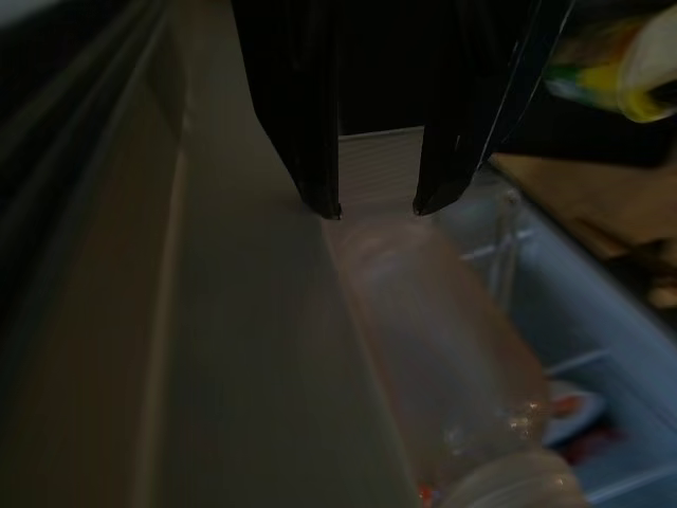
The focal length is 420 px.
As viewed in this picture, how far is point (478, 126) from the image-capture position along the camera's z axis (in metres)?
0.073

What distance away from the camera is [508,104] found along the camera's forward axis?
69mm

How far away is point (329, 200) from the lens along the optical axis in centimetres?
8.8

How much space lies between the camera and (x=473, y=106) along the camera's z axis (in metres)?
0.069

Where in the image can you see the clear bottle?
(444, 349)

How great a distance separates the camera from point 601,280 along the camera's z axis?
663 mm

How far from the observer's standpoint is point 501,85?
0.066 meters

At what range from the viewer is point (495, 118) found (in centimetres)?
7.2
